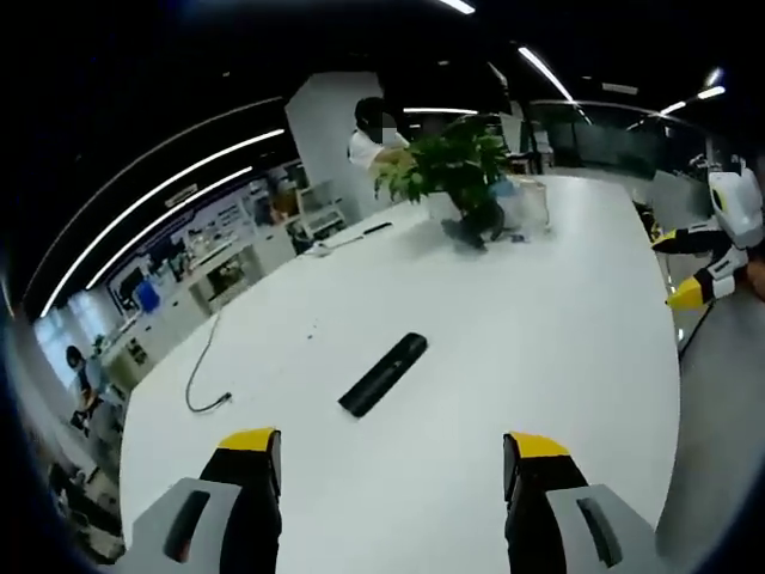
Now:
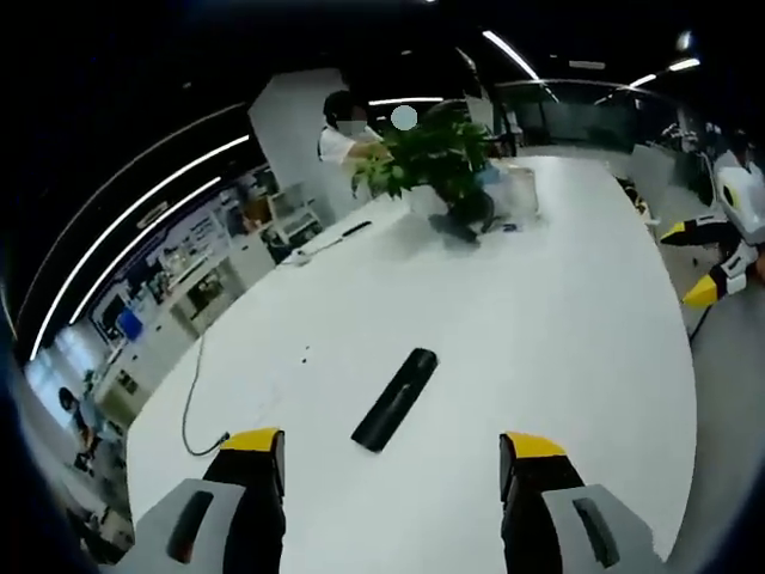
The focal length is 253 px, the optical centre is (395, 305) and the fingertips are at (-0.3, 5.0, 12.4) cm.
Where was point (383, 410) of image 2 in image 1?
[371, 382]
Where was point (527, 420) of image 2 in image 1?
[517, 414]
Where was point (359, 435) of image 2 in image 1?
[346, 402]
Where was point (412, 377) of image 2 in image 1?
[403, 357]
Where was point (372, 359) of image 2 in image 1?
[370, 340]
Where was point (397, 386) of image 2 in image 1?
[387, 363]
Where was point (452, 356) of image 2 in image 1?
[446, 348]
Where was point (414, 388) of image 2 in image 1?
[402, 365]
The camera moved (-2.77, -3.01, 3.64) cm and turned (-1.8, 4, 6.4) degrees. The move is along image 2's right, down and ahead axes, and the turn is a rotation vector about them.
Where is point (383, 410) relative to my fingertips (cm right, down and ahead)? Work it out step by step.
Same point in image 1: (371, 382)
Lens distortion: too large to triangulate
Depth: about 28.8 cm
Right of the camera: about -1.4 cm
Down from the camera: about 12.7 cm
From the fingertips = (right, down, depth) - fingertips = (-1.4, 12.7, 28.8) - (-0.3, 5.0, 12.4) = (-1.1, 7.7, 16.4) cm
Would the fingertips close on that exact spot? no
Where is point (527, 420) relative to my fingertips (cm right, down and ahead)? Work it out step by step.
Same point in image 1: (517, 414)
Lens distortion: too large to triangulate
Depth: about 22.5 cm
Right of the camera: about 14.2 cm
Down from the camera: about 12.3 cm
From the fingertips = (right, down, depth) - fingertips = (14.2, 12.3, 22.5) - (-0.3, 5.0, 12.4) = (14.5, 7.3, 10.1) cm
Would the fingertips close on that exact spot? no
